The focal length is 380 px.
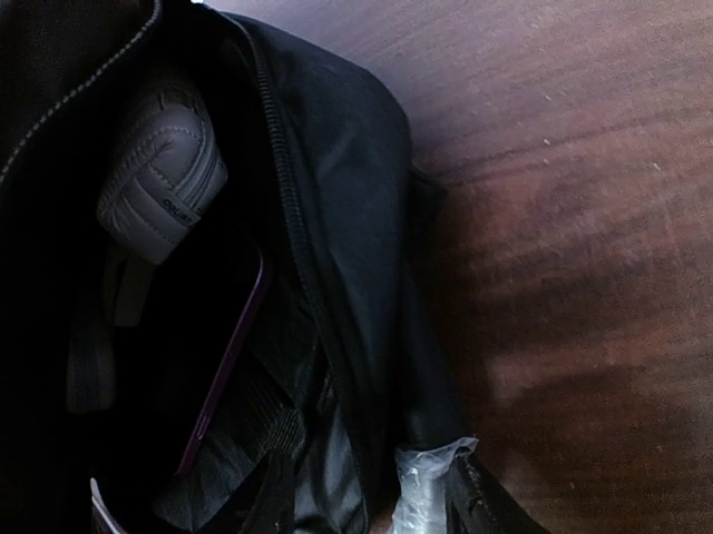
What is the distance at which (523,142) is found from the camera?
11.2 cm

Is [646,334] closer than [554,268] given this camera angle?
Yes

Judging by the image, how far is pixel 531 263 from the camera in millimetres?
105

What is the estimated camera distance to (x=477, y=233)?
11.8cm

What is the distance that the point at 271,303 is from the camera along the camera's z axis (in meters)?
0.153

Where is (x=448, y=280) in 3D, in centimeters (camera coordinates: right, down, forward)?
(2.8, 0.5, 12.2)

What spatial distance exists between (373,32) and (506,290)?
0.475 feet

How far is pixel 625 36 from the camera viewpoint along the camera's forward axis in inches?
3.57

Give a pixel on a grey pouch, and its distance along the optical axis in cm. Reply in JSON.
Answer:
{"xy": [162, 167], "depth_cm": 14.0}

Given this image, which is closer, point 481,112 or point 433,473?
point 433,473

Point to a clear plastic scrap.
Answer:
(429, 473)

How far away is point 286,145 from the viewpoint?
95mm

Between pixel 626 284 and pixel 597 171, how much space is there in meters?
0.034

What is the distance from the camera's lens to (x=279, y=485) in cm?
7.5

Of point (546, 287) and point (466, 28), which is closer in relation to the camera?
point (546, 287)

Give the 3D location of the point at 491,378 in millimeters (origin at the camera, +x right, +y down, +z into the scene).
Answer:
(39, 35, 106)

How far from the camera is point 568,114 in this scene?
10.3 cm

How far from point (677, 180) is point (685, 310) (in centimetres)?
3.6

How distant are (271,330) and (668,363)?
14.0cm
